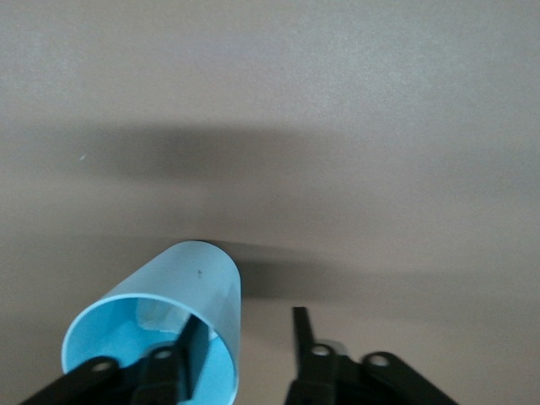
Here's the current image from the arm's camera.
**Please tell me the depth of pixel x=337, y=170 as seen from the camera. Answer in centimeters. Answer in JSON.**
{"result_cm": 19.4}

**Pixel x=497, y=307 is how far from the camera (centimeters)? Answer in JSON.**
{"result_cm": 21.4}

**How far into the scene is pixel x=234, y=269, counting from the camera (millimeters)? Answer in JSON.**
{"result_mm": 210}

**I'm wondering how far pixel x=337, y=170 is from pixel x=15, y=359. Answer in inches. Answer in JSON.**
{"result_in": 10.8}

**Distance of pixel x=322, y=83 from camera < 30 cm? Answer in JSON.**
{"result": true}

